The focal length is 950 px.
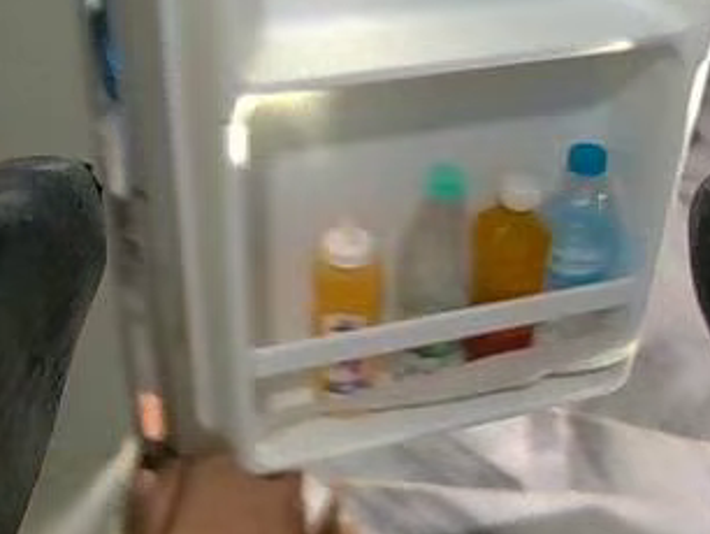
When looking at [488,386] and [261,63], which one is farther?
[488,386]

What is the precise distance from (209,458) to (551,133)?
16.95 inches

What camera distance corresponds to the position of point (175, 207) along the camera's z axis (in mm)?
687

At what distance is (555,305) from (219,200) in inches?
11.12

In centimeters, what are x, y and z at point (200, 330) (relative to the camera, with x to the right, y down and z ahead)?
(-12.3, 5.0, 76.5)

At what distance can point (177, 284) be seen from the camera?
29.14 inches

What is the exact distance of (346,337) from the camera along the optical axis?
0.747 meters

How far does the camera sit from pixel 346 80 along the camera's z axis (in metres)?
0.618

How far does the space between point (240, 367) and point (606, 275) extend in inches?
11.80

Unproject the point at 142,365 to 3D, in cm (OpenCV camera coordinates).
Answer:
(-17.8, 8.1, 80.8)

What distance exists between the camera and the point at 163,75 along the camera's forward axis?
62.5cm

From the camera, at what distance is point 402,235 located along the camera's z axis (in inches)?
30.03

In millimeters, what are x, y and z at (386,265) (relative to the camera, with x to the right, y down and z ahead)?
(25, -2, 775)

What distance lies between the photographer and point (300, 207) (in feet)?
2.384

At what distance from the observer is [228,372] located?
0.774 metres

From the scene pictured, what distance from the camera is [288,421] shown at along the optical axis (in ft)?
2.685

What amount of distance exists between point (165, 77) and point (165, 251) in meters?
0.149

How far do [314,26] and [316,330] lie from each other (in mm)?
253

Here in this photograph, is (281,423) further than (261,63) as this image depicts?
Yes

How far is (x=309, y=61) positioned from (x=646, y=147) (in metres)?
0.271
